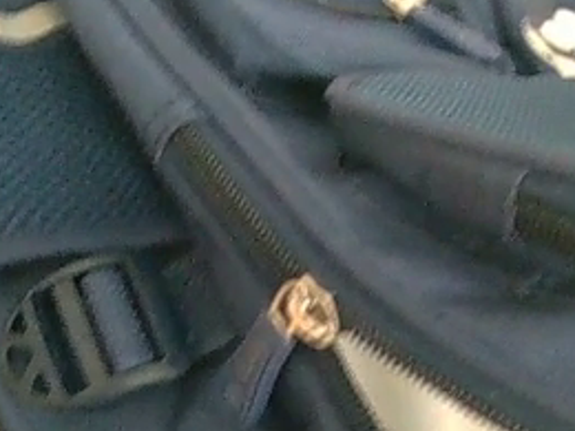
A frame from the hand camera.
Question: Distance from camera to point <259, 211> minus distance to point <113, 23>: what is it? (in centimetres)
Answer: Around -3 centimetres

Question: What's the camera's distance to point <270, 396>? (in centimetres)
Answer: Around 20 centimetres

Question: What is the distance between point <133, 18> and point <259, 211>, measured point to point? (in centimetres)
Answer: Around 7 centimetres

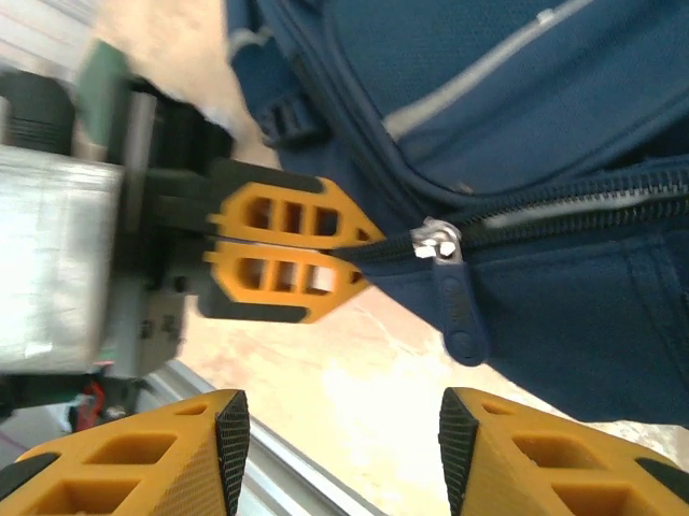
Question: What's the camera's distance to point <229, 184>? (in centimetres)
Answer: Around 14 centimetres

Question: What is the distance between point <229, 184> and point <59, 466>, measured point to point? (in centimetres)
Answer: Around 9 centimetres

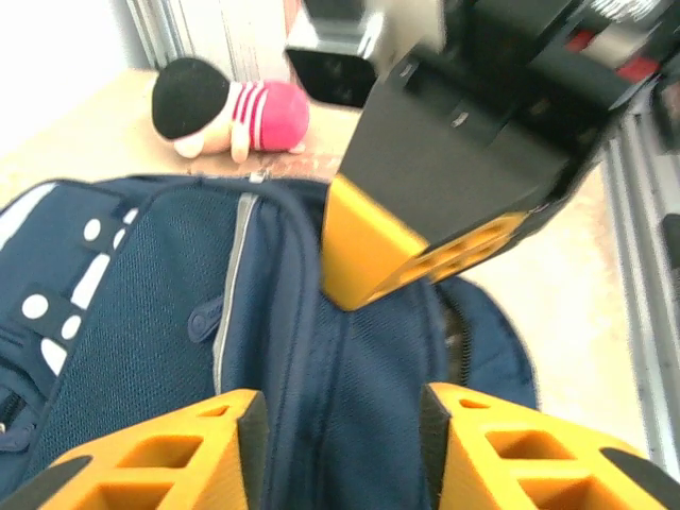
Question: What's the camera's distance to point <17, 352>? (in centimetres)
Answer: Around 25 centimetres

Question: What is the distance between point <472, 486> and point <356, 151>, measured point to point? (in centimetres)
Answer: Around 9 centimetres

